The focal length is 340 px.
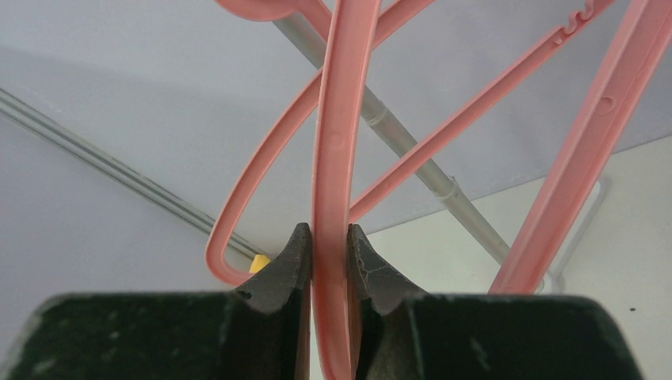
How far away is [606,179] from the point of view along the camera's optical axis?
500 millimetres

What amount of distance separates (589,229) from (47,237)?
0.93 metres

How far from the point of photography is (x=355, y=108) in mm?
123

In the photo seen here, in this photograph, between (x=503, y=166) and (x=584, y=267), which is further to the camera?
(x=503, y=166)

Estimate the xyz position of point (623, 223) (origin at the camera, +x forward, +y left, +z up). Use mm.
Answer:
(453, -386, -43)

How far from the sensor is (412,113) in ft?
1.76

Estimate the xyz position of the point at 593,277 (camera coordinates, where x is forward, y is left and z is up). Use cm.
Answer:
(44.1, -33.7, -11.2)

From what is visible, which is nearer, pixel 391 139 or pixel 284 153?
pixel 391 139

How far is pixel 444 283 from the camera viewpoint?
1.943ft

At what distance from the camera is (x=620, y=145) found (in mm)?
502

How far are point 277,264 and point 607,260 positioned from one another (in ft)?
1.68

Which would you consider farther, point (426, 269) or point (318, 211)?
point (426, 269)

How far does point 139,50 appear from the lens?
540mm

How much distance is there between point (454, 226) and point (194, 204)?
61.2 centimetres

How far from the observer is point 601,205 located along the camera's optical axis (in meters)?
0.48

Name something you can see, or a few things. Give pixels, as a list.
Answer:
- thick pink hanger (333, 119)

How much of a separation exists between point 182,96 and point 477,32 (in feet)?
1.56

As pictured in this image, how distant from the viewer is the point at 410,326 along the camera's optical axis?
0.04 m
